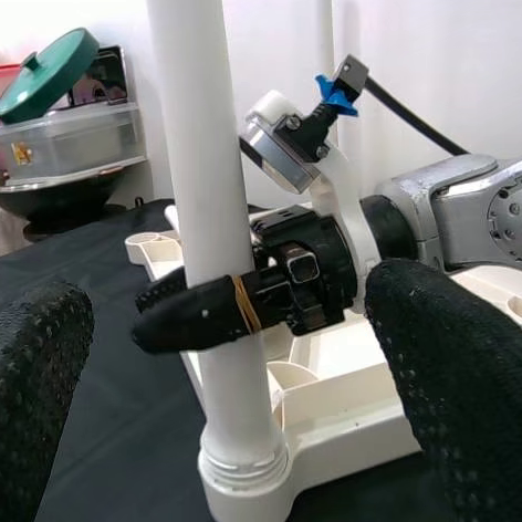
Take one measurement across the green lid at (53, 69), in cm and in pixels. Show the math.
Actual size ~ 26.8 cm
Endpoints: (0, 119), (91, 35)
Size in pixels = sqrt((91 - 0)**2 + (119 - 35)**2) = 124 px
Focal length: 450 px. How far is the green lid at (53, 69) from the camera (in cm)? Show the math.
Depth = focal length * actual size / size in pixels = 450 * 26.8 / 124 = 97.3 cm
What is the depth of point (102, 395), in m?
0.382
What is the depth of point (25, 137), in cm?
97.4
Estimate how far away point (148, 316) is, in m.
0.208
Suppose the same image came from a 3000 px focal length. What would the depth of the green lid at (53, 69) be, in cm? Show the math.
Depth = focal length * actual size / size in pixels = 3000 * 26.8 / 124 = 648.4 cm
